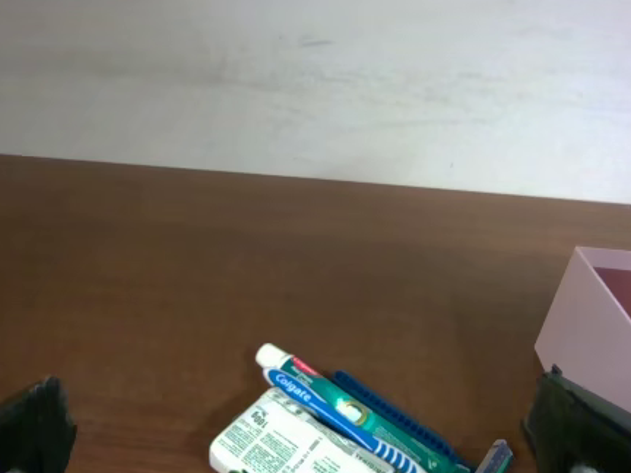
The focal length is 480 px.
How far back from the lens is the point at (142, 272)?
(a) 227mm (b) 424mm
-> (b) 424mm
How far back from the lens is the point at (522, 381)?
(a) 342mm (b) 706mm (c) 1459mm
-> (a) 342mm
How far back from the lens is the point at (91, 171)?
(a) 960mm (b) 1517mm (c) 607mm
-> (c) 607mm
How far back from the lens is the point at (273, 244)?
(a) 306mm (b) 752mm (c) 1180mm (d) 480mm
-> (d) 480mm
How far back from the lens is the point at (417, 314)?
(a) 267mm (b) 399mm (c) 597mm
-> (b) 399mm
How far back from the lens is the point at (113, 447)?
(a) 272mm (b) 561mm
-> (a) 272mm
